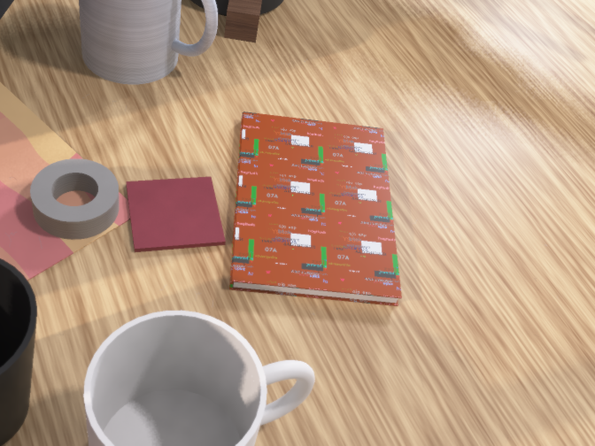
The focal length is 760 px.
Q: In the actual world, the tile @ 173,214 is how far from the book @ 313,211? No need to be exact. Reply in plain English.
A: Looks like 0.10 metres.
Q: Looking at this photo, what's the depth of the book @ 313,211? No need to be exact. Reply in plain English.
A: 0.56 metres from the camera.
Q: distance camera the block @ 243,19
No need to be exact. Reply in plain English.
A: It's 0.68 metres away.
